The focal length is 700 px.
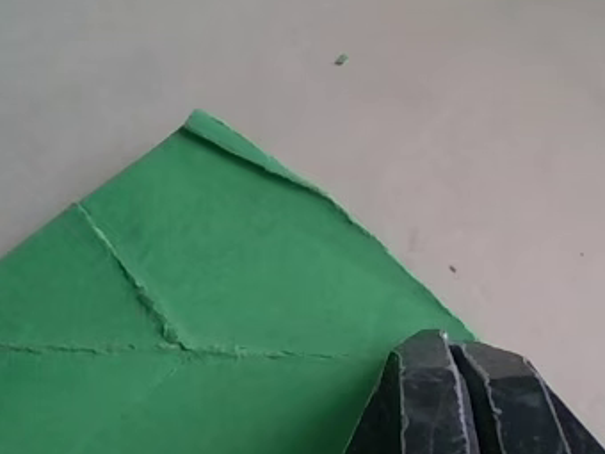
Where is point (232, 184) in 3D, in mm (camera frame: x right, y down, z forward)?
(-12, -7, 130)

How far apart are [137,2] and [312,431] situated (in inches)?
4.31

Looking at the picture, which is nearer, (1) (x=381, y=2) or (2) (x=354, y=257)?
(2) (x=354, y=257)

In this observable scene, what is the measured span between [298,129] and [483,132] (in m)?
0.035

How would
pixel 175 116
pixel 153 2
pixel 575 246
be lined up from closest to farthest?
1. pixel 575 246
2. pixel 175 116
3. pixel 153 2

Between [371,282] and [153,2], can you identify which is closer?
[371,282]

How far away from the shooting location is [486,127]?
13.0 cm

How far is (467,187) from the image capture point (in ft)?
0.402

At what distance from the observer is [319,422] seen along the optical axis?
9.7 centimetres

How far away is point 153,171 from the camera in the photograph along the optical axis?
0.134 metres

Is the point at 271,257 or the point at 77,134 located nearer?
the point at 271,257

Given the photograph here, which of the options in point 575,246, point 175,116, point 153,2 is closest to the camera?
point 575,246

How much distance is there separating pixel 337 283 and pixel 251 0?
75 mm

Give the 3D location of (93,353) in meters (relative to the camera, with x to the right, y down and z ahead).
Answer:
(-0.031, 0.019, 0.110)

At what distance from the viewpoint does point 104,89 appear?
5.86 inches

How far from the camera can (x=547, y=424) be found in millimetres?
69

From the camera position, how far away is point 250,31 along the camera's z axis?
15.4 centimetres

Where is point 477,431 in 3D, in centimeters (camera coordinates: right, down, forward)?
(1.9, 2.2, 7.2)

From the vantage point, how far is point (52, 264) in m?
0.123

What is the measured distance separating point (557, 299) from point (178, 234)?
0.210ft

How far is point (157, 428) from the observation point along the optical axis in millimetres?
101

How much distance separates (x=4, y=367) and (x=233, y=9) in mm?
88

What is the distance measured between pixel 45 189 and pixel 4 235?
11mm
